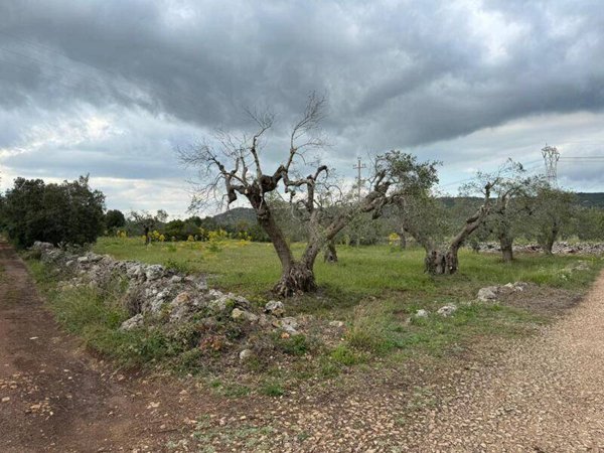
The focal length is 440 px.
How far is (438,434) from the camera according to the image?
4672 mm

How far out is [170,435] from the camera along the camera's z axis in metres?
4.81

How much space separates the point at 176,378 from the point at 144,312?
344cm

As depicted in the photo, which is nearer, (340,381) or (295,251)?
(340,381)

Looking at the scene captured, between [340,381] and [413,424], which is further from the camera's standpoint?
[340,381]

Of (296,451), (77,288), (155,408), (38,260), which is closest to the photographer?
(296,451)

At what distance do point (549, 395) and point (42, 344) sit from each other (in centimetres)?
896

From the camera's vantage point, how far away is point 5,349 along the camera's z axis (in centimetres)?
832

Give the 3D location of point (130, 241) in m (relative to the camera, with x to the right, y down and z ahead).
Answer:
(-17.57, 1.49, 45.09)

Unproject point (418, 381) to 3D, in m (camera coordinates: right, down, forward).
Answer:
(1.63, 2.17, 6.19)

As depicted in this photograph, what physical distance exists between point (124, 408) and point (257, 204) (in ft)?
29.2

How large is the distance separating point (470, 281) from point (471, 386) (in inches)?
529

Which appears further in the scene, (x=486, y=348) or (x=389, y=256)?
(x=389, y=256)

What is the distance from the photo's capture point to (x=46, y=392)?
20.6 ft

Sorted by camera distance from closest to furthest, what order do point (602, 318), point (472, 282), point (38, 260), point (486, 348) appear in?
1. point (486, 348)
2. point (602, 318)
3. point (472, 282)
4. point (38, 260)

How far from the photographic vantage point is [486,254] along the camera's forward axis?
36812 mm

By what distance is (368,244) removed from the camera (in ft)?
149

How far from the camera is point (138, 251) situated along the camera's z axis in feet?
103

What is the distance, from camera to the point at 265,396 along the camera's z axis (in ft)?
18.6

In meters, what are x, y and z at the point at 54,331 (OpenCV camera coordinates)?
(-5.54, 2.36, 9.88)

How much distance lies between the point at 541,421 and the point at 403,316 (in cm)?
635

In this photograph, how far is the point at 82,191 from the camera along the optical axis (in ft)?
95.7

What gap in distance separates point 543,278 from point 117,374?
15.6 metres
